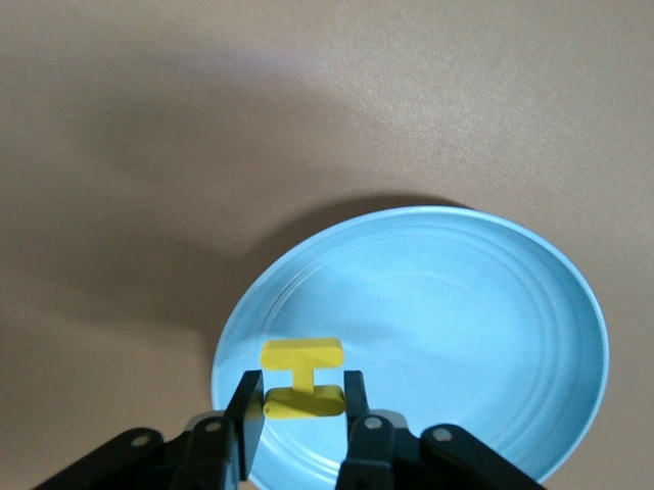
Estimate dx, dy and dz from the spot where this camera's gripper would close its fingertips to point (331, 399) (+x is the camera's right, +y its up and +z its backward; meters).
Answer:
(0.012, 0.004, 0.019)

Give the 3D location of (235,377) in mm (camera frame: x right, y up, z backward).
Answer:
(-47, -65, -197)

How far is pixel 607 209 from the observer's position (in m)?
0.193

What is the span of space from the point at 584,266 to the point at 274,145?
0.551 feet

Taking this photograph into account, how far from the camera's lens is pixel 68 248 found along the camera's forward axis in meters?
0.188

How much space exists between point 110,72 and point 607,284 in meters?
0.259

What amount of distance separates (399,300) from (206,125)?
12.3cm

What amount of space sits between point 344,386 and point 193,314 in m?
0.098

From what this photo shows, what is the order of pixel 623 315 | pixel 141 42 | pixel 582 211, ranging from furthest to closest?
pixel 623 315
pixel 582 211
pixel 141 42

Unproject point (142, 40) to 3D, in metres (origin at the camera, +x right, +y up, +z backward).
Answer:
(-0.076, 0.085, -0.160)

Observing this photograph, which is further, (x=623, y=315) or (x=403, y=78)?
(x=623, y=315)

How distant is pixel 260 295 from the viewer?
179 mm

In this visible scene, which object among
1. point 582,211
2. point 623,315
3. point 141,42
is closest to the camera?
point 141,42

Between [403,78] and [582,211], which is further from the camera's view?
[582,211]

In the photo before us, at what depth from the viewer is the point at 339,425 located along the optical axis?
223 millimetres

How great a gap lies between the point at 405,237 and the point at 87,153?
0.485 ft

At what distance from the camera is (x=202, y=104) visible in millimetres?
169

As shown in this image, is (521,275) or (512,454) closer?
(521,275)

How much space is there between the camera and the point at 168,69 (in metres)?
0.164

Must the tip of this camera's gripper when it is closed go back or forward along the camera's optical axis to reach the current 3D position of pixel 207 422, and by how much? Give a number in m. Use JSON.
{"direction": "back", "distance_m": 0.046}

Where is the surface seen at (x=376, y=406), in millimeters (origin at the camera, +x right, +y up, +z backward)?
(26, -90, -221)

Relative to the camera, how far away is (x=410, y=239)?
18.5cm

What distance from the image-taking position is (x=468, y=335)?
0.683 ft

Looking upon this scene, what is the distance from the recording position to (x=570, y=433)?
21.0cm

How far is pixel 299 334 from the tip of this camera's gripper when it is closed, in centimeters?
4.2

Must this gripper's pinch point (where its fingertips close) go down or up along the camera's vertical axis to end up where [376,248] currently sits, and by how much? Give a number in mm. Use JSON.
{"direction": "up", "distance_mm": 59}

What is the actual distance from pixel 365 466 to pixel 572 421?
176 mm
